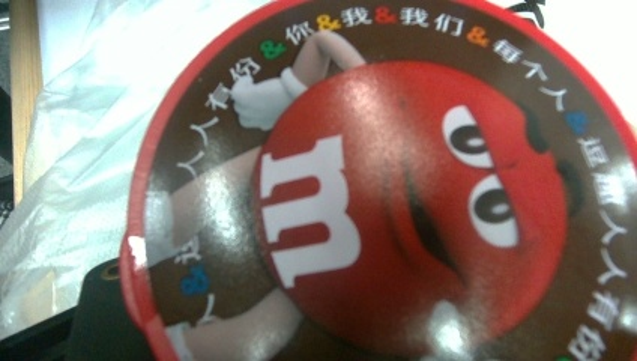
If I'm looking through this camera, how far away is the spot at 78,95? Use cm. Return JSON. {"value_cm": 14.9}
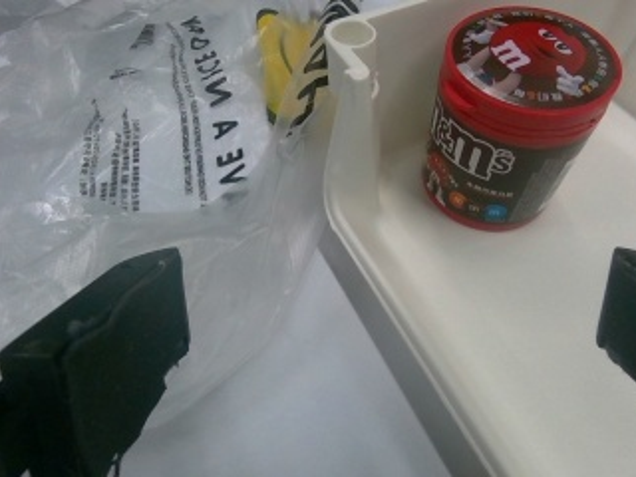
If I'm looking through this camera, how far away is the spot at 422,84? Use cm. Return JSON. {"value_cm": 19.7}
